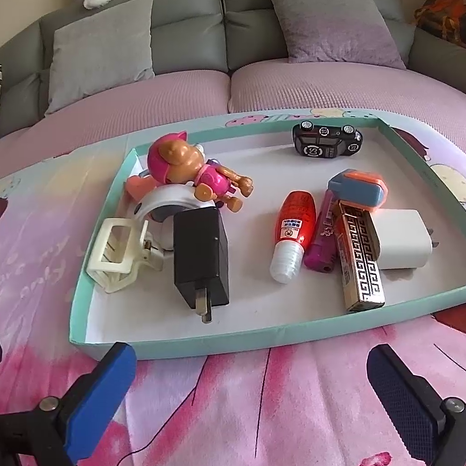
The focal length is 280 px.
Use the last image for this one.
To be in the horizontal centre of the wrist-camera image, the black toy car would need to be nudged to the left.
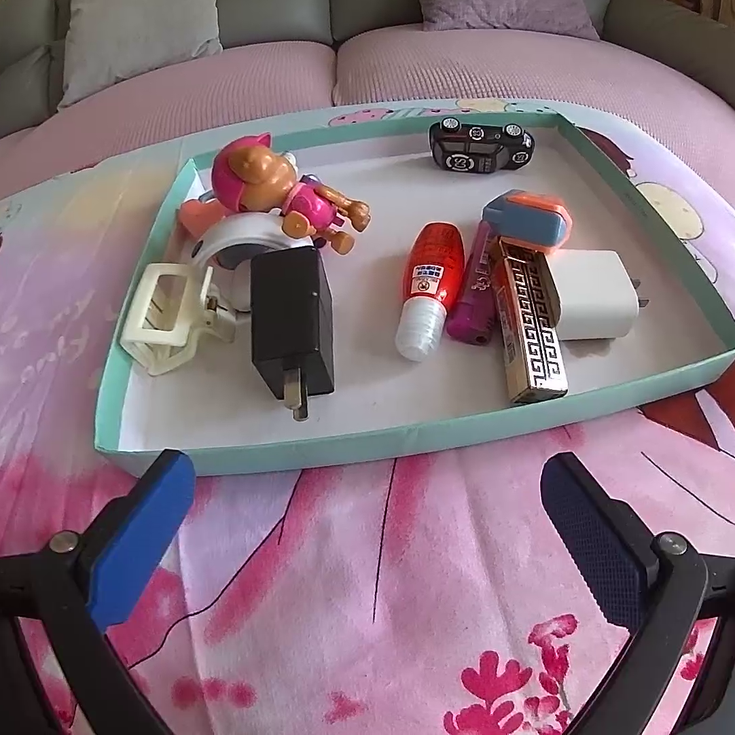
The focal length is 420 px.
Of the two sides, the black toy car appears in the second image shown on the right.
